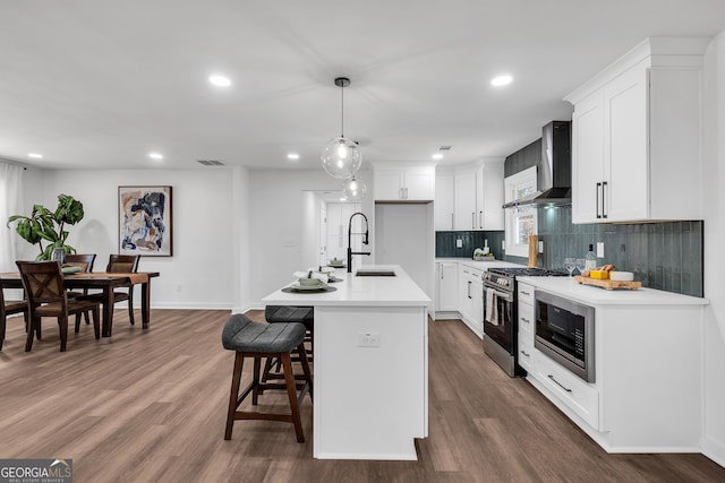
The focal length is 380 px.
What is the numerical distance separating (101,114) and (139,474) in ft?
10.5

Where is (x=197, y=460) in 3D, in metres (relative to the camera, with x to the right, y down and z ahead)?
(-0.91, 1.22, 2.12)

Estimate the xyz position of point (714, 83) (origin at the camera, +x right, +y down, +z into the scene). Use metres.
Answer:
(2.05, -0.93, 2.23)

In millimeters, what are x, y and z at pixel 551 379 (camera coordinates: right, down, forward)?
(1415, 1037, 2865)

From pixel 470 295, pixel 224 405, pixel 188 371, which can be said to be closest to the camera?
pixel 224 405

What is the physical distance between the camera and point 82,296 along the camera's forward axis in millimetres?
4848

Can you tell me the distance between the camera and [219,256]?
21.2 ft

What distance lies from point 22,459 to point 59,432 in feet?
0.94

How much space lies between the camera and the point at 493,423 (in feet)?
8.41

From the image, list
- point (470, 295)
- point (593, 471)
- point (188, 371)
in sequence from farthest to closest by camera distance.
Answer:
point (470, 295), point (188, 371), point (593, 471)

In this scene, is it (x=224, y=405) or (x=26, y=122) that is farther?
(x=26, y=122)

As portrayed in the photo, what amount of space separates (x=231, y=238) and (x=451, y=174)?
12.4 feet

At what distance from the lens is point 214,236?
255 inches

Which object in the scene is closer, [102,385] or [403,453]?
[403,453]

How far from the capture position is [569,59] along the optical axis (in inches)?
98.5

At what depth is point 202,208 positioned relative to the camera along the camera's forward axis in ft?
21.2

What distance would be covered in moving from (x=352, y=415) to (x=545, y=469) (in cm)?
107

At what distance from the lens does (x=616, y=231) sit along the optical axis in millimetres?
3125

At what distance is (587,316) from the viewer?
2.37 metres

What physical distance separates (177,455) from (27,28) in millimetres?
2540

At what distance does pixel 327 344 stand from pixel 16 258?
6.67 metres

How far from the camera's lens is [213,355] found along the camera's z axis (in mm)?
4000

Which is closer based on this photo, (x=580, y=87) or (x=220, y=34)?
(x=220, y=34)
